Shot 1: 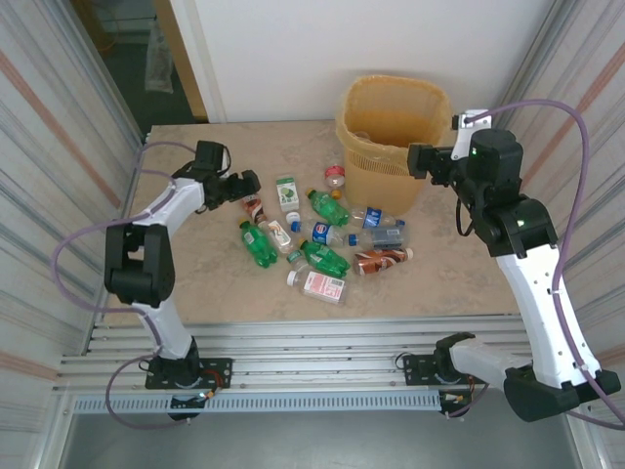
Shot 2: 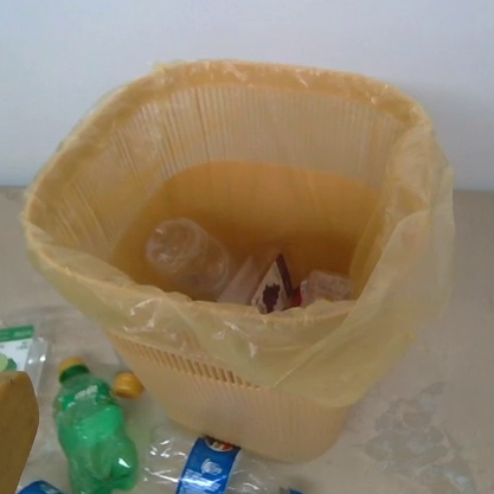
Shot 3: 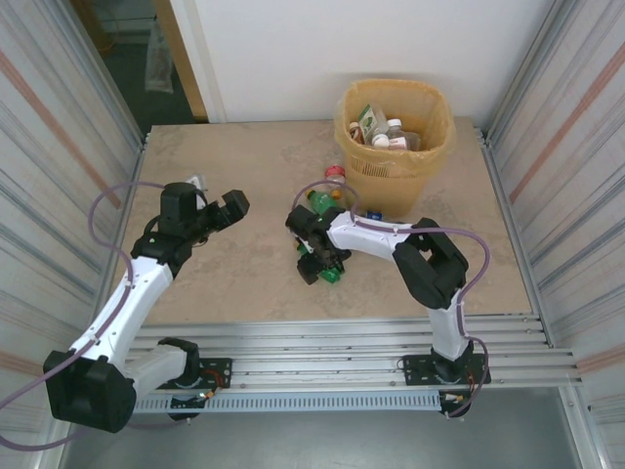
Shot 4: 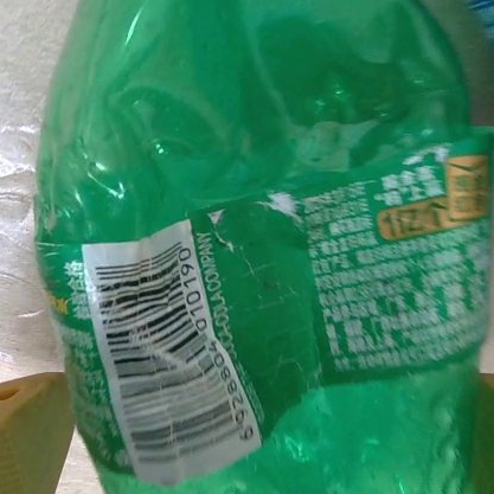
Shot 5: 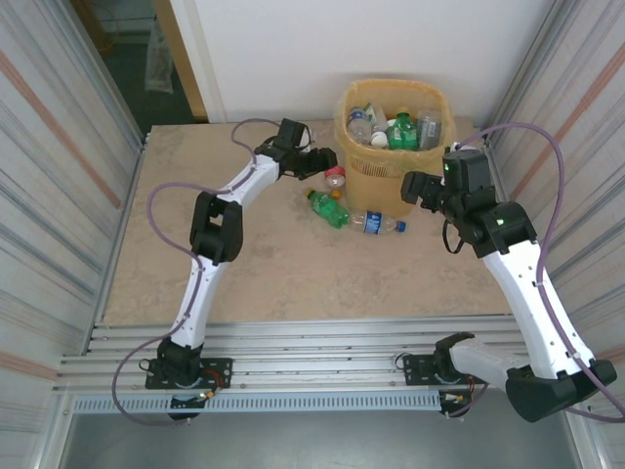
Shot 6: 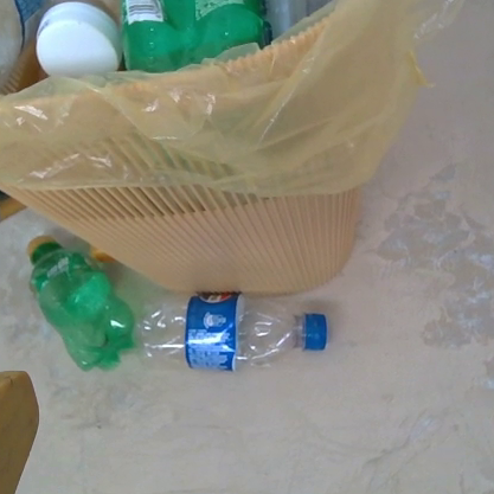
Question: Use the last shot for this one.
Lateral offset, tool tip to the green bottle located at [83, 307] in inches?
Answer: 6.2 inches to the left.

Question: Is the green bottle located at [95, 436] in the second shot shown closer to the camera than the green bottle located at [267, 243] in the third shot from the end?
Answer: No.

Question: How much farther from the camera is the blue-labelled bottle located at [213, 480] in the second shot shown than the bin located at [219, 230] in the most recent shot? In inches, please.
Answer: 5.8 inches.

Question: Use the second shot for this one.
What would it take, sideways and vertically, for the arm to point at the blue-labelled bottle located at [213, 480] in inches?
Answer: 1.9 inches to the left and 12.4 inches down.

